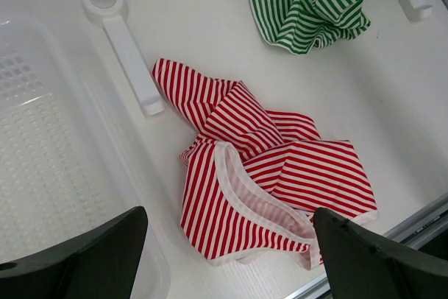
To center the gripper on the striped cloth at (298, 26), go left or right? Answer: right
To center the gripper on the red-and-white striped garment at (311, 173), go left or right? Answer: right
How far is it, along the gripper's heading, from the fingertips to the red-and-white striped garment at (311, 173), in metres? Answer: 0.168
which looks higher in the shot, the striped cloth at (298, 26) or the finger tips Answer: the striped cloth at (298, 26)
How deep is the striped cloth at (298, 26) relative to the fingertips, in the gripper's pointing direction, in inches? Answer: 15.5
